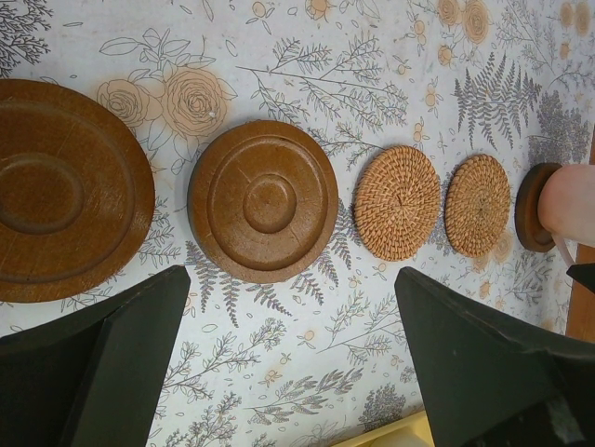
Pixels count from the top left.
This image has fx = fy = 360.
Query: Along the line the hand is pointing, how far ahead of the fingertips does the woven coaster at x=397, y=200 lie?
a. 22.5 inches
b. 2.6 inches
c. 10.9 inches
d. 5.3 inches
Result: d.
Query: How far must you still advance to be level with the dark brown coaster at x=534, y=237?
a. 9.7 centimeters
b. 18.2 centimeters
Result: b.
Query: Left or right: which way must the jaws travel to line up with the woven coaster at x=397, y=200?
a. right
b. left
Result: a.
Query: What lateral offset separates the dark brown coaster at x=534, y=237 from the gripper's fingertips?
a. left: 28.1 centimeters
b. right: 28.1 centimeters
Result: b.
